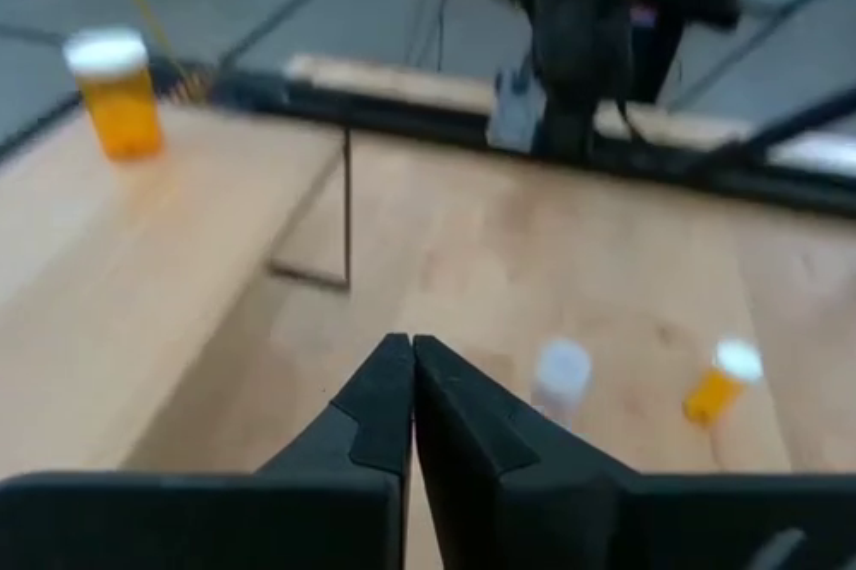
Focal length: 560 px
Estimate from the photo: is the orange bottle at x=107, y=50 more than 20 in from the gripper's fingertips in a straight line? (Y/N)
N
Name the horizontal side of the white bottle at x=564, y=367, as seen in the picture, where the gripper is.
left
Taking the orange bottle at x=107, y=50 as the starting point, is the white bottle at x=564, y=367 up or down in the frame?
down
